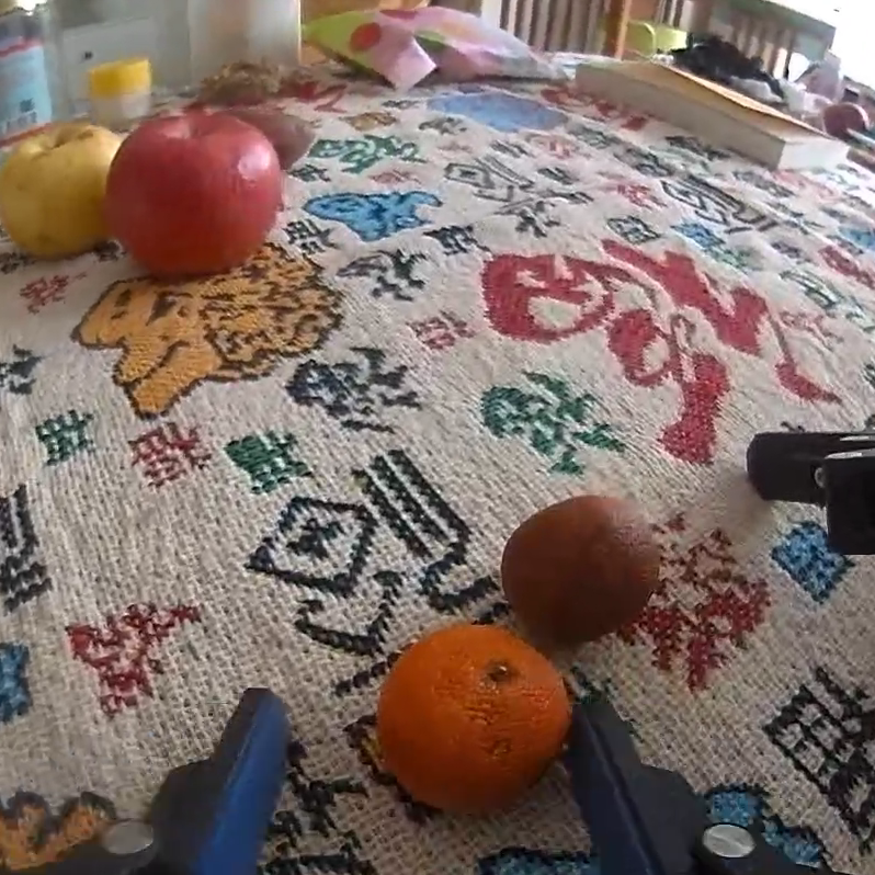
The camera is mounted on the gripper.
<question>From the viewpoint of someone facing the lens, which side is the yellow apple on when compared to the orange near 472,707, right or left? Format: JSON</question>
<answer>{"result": "right"}</answer>
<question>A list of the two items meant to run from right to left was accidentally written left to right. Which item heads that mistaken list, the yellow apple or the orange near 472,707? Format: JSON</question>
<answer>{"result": "the yellow apple"}</answer>
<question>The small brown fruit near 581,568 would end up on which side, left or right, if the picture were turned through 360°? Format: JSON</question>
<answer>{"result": "right"}</answer>
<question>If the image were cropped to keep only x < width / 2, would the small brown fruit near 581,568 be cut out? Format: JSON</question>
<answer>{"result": "yes"}</answer>
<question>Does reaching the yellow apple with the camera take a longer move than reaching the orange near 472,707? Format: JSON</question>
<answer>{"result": "yes"}</answer>
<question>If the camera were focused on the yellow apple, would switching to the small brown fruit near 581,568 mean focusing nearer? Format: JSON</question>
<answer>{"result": "yes"}</answer>
